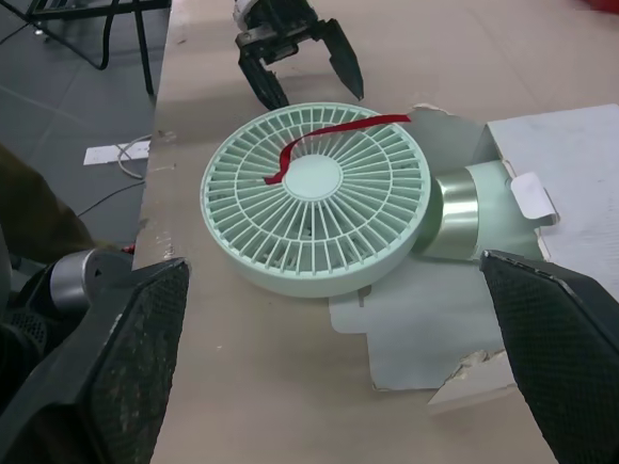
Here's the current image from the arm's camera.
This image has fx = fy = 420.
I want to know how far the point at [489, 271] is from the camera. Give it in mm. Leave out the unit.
99
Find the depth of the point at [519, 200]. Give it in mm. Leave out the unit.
237
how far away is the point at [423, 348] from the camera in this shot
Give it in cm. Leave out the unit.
28.3
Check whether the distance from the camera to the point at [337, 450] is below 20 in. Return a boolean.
true
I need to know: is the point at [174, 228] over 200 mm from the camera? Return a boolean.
true
